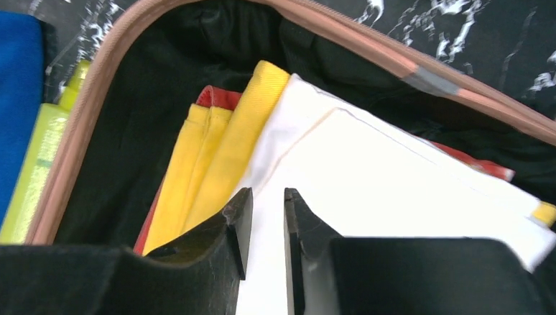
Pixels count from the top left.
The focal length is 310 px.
camera distance the spot at (82, 229) minus the spot at (182, 240) (inches): 4.9
est. distance the spot at (252, 115) to the spot at (463, 16) (inches): 10.0
direct distance the spot at (501, 229)–the spot at (320, 78) (inches): 6.8
